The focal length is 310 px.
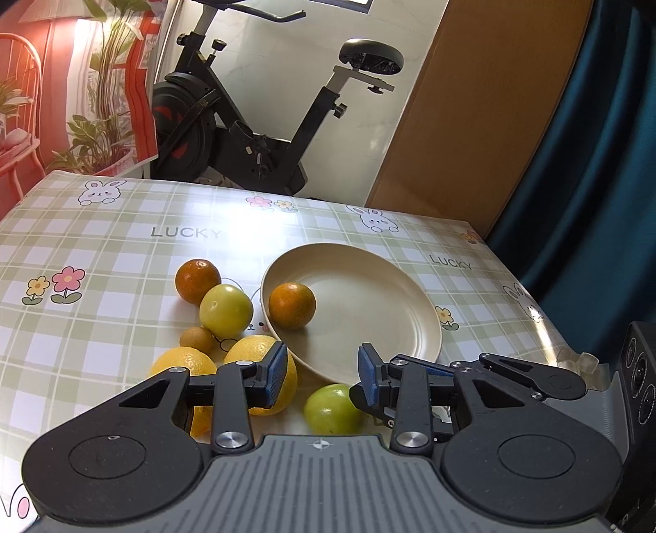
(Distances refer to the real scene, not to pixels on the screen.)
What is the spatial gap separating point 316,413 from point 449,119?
2.013ft

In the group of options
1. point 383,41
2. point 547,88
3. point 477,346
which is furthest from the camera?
point 383,41

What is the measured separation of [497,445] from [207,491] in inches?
2.36

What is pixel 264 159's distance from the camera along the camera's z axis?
3.342 feet

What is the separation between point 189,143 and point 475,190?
1000 mm

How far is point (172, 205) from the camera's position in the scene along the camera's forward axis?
38.1cm

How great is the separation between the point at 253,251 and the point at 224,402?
0.292m

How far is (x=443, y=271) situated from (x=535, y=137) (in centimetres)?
41.4

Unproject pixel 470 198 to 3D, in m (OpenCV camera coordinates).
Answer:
(0.345, -0.182, 0.635)

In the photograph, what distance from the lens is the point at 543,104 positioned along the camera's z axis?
0.450 m

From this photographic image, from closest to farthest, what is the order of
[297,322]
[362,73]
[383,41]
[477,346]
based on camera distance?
[297,322], [477,346], [362,73], [383,41]

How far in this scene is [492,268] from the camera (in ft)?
1.678

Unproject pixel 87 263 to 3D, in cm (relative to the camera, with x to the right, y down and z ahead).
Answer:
(-25.1, -1.4, 26.0)

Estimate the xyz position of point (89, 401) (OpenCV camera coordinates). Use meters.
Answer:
(-0.176, 0.094, 0.169)

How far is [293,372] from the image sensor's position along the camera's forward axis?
0.206 meters

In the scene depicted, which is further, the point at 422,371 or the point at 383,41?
the point at 383,41

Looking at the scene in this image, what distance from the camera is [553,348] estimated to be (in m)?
0.379

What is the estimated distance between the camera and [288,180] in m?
1.069

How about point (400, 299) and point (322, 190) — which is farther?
point (322, 190)

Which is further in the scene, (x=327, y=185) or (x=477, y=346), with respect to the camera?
(x=327, y=185)

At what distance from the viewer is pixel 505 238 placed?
627 millimetres

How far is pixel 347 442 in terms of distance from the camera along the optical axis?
5.9 centimetres

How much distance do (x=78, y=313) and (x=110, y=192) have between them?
23.0cm
